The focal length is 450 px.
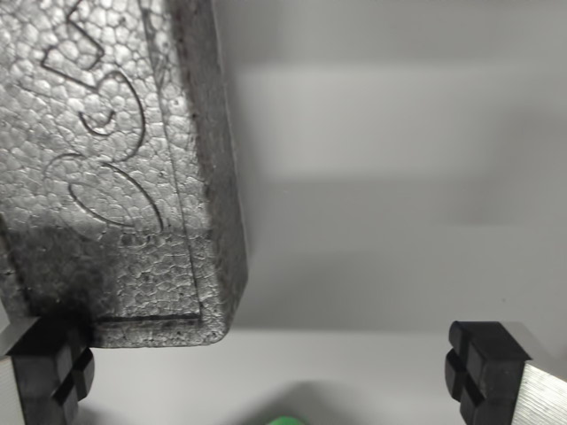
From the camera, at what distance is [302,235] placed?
12.8cm

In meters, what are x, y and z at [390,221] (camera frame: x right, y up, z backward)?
(0.028, -0.002, -0.126)

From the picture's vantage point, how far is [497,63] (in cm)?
11.5

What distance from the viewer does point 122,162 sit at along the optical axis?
3.70 inches

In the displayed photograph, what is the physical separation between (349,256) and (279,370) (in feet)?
0.141

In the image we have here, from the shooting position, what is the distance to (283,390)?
0.462 feet

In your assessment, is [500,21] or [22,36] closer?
[22,36]

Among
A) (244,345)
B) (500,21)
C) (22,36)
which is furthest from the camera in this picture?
(244,345)

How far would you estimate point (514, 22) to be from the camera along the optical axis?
112mm

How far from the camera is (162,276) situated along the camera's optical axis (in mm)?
102

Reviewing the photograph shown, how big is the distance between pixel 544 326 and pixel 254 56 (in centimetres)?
11.5

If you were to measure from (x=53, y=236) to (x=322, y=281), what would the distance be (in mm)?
71

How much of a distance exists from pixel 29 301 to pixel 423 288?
102 millimetres

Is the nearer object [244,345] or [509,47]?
[509,47]

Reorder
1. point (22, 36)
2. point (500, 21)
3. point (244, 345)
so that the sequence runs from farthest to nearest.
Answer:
point (244, 345), point (500, 21), point (22, 36)

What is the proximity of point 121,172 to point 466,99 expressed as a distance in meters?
0.088

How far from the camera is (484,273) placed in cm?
12.9

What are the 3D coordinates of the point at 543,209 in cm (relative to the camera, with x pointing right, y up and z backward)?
(7.1, 0.1, -12.6)

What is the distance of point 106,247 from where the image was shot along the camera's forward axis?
100 millimetres

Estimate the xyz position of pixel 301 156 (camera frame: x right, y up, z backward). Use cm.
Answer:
(0.3, 1.6, -12.3)

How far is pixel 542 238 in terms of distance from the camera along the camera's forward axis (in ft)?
0.420
